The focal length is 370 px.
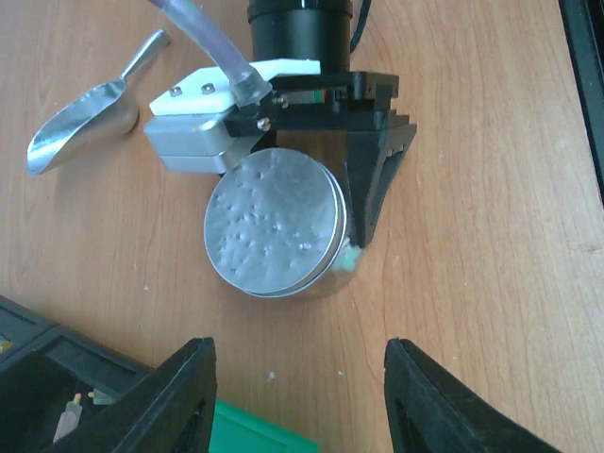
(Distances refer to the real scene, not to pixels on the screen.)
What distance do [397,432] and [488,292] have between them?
156 mm

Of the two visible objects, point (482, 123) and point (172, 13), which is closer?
point (172, 13)

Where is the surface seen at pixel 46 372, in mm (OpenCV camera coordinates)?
(-203, 116, 295)

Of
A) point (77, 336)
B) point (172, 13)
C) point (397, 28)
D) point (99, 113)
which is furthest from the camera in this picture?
point (99, 113)

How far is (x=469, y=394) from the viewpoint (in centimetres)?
6.3

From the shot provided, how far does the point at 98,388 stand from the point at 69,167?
24.7 centimetres

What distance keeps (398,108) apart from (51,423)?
38.1cm

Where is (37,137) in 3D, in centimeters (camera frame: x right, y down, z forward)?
(-23.6, -8.2, 32.9)

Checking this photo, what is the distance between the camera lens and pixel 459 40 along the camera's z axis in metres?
0.250

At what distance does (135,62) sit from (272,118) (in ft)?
0.870

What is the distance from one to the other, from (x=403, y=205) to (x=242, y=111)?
13.5 centimetres

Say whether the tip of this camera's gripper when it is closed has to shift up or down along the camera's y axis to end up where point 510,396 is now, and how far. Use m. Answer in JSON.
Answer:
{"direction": "down", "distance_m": 0.057}

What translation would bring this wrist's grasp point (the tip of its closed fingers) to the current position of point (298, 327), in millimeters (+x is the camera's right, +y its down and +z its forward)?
(-1, 34, 159)

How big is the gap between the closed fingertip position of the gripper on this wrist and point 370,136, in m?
0.120

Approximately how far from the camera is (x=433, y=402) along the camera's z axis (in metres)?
0.062

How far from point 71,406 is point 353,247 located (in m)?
0.281

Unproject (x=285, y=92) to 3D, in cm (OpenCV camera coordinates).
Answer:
(-0.7, -7.2, 19.5)

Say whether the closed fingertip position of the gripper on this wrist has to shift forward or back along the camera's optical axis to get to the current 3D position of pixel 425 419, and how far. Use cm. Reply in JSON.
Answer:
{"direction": "back", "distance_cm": 2.8}

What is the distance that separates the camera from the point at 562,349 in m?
0.193

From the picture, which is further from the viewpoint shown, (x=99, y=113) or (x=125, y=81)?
(x=125, y=81)

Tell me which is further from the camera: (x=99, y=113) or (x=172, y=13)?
(x=99, y=113)

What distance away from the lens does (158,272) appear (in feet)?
1.032

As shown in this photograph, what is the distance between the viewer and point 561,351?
0.193 metres

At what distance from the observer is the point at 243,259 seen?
0.672 ft

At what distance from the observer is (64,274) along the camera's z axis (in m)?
0.362

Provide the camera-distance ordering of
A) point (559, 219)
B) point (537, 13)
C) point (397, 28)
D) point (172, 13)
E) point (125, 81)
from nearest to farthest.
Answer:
point (172, 13)
point (559, 219)
point (537, 13)
point (397, 28)
point (125, 81)

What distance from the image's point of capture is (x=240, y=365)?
0.266m
